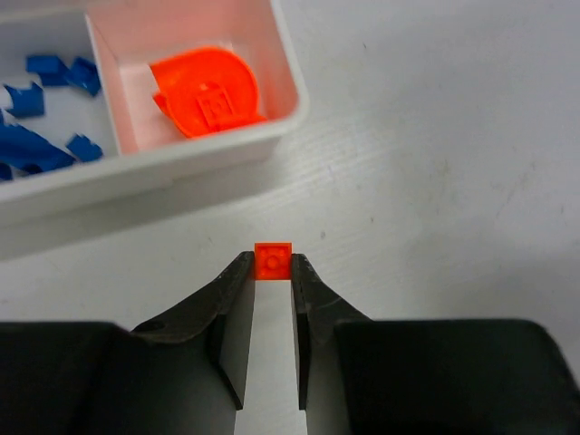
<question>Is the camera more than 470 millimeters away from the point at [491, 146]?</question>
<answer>No.</answer>
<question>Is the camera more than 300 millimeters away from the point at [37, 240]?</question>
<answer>No.</answer>
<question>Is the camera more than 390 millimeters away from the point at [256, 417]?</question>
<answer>No.</answer>
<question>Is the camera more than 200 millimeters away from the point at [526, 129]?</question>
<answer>Yes.</answer>
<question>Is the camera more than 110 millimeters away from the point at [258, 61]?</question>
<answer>Yes.</answer>
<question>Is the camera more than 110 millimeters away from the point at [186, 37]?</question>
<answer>Yes.</answer>
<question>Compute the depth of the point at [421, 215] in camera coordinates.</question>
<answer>226 millimeters.</answer>
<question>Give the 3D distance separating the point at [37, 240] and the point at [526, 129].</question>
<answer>318 millimeters.</answer>
